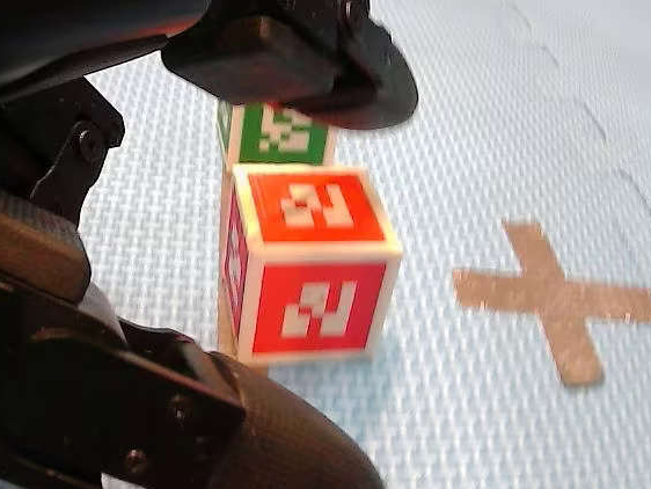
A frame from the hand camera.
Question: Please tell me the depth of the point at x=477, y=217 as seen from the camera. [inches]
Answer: 9.6 in

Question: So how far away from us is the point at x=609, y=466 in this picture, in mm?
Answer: 170 mm

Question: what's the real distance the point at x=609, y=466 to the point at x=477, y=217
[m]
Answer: 0.099 m

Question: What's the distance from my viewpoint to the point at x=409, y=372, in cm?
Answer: 18.6 cm

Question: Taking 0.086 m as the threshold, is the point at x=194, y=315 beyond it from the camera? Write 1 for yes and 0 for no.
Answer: 1

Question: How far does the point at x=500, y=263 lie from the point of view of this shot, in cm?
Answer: 22.7 cm

